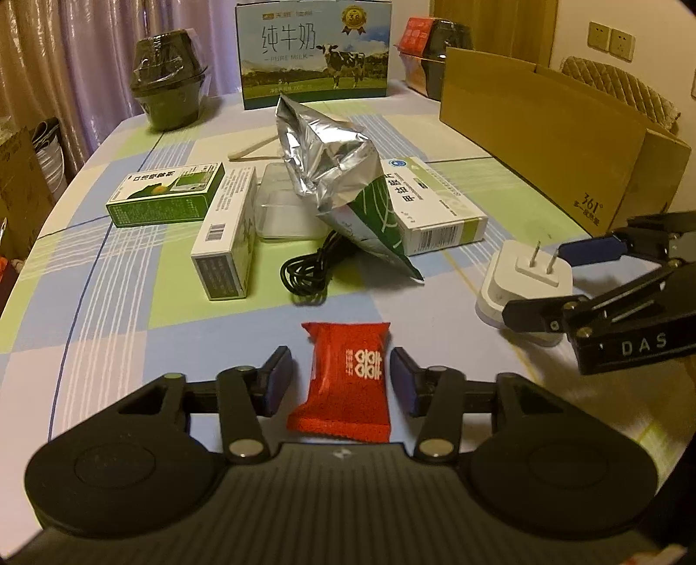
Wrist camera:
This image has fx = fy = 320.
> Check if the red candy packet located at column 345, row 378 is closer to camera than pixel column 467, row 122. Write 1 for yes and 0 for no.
1
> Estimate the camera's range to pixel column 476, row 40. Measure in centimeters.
Approx. 65.3 centimetres
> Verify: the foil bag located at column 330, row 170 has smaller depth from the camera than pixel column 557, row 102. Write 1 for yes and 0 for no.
1
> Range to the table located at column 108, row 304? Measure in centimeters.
Approx. 19.5 centimetres
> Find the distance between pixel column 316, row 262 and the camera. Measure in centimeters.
Approx. 20.7 centimetres
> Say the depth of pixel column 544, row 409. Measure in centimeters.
Approx. 7.2 centimetres
